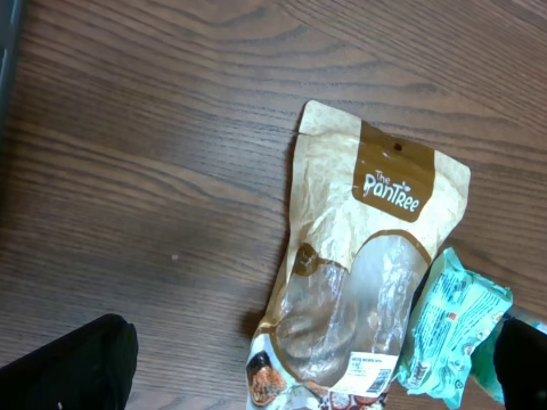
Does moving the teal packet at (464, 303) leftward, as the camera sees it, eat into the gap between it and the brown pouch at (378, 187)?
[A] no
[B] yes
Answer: [B] yes
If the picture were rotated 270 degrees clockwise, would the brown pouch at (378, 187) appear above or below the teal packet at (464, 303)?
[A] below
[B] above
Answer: [A] below
